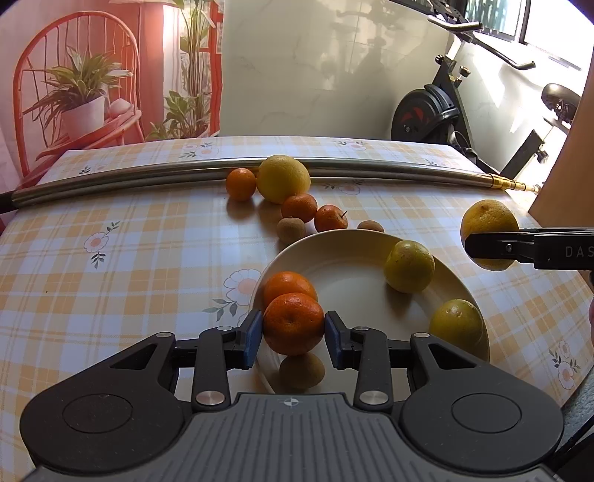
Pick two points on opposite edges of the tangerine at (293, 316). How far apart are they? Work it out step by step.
True span: about 3.4 cm
Edge pixels: (293, 293), (293, 355)
Span in the image = 355 - 293 = 62 px
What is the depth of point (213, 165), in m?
0.33
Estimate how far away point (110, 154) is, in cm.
39.1
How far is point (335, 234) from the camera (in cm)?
25.1
